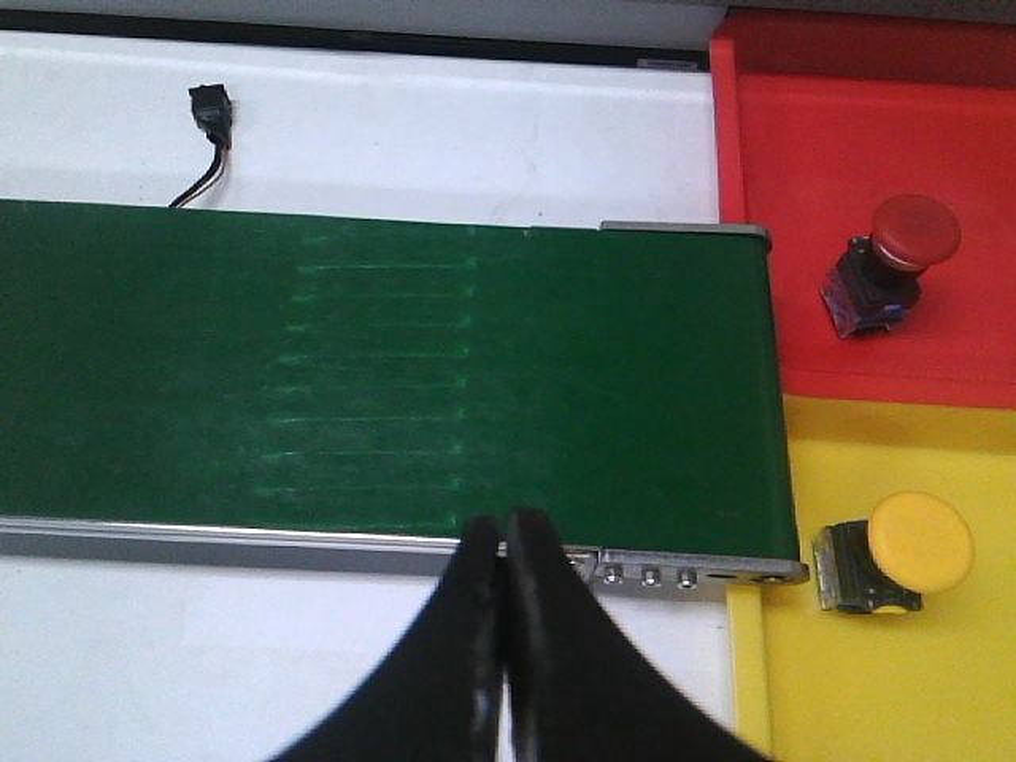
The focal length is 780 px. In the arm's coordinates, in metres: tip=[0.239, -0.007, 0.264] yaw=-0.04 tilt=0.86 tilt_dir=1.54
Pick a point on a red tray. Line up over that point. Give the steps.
Red tray: at (792, 238)
Where the gripper would land: (531, 718)
Gap right in the picture ≈ 0.154 m
Gap up in the picture ≈ 0.246 m
Picture right, in the arm's axes = (cos(yaw), sin(yaw)) = (cos(-0.04), sin(-0.04)) = (0.999, -0.040)
Picture up, in the arm's axes = (-sin(yaw), cos(yaw)) = (0.040, 0.999)
Move = gap right · picture right + gap up · picture up = 0.154 · (0.999, -0.040) + 0.246 · (0.040, 0.999) = (0.164, 0.240) m
New position = tip + move = (0.239, -0.007) + (0.164, 0.240) = (0.403, 0.233) m
Length of the move = √(0.164² + 0.240²) = 0.291 m
Lined up already (within 0.02 m)? 0.291 ≥ 0.02, so no
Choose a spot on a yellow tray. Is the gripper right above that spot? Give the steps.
Yellow tray: at (792, 665)
Where the gripper would land: (531, 718)
Gap right in the picture ≈ 0.115 m
Gap up in the picture ≈ 0.020 m
Picture right, in the arm's axes = (cos(yaw), sin(yaw)) = (cos(-0.04), sin(-0.04)) = (0.999, -0.040)
Picture up, in the arm's axes = (-sin(yaw), cos(yaw)) = (0.040, 0.999)
Move = gap right · picture right + gap up · picture up = 0.115 · (0.999, -0.040) + 0.020 · (0.040, 0.999) = (0.116, 0.015) m
New position = tip + move = (0.239, -0.007) + (0.116, 0.015) = (0.355, 0.008) m
Length of the move = √(0.116² + 0.015²) = 0.117 m
Lined up (within 0.02 m)? 0.117 ≥ 0.02, so no
